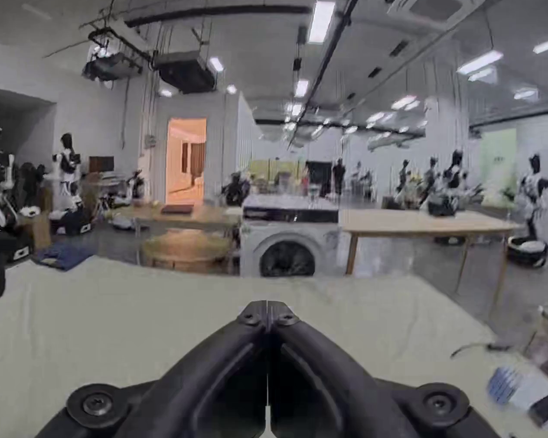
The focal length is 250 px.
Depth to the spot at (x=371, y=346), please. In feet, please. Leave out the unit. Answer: 2.1
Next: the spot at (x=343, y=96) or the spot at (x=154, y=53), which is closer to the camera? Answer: spot at (x=154, y=53)
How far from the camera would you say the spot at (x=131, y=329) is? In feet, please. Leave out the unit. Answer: 2.1
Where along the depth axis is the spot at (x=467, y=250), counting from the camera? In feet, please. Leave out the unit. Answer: 6.9
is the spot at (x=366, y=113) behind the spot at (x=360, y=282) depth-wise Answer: Yes
